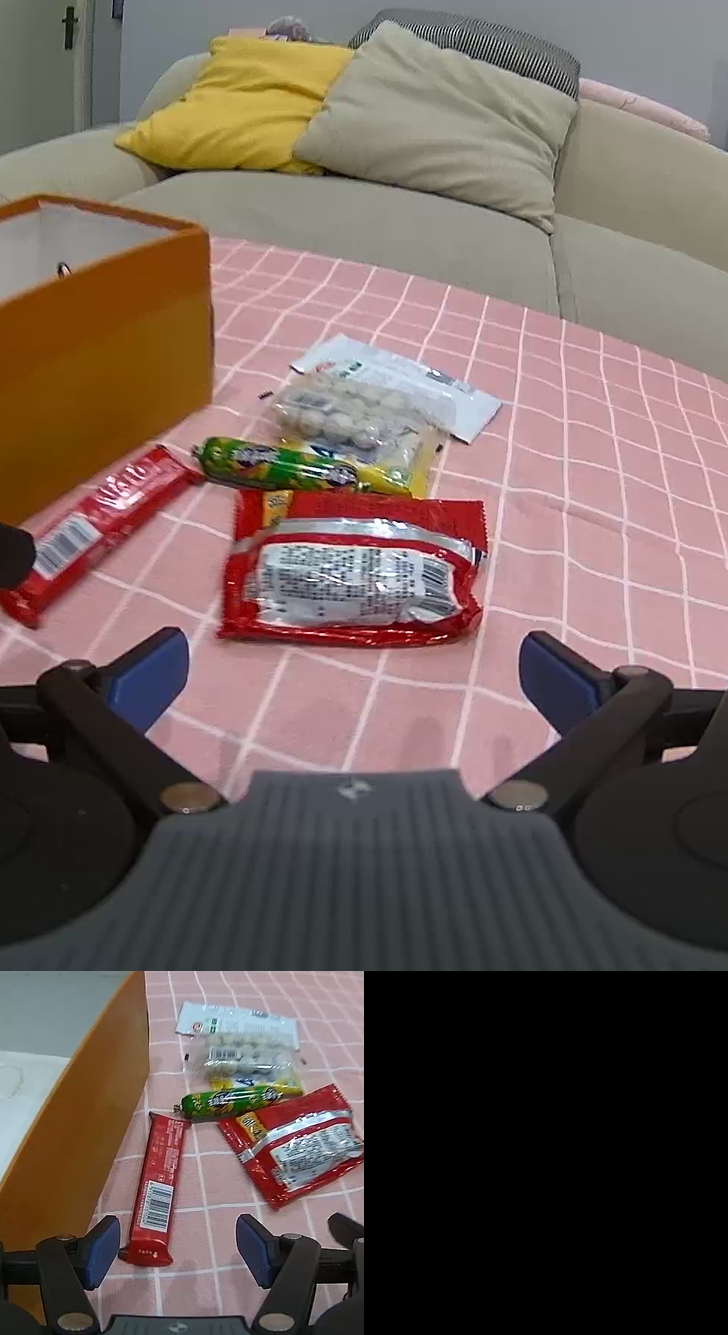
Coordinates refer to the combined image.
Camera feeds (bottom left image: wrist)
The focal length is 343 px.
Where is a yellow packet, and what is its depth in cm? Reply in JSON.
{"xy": [285, 1085], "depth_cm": 30.0}
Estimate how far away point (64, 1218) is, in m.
0.186
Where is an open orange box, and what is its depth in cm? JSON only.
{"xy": [102, 1091], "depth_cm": 20.8}
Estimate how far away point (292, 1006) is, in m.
0.402
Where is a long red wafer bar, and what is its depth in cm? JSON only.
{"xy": [157, 1188], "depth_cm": 23.4}
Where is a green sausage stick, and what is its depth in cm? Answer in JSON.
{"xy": [232, 1103], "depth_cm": 27.9}
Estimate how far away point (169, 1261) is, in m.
0.214
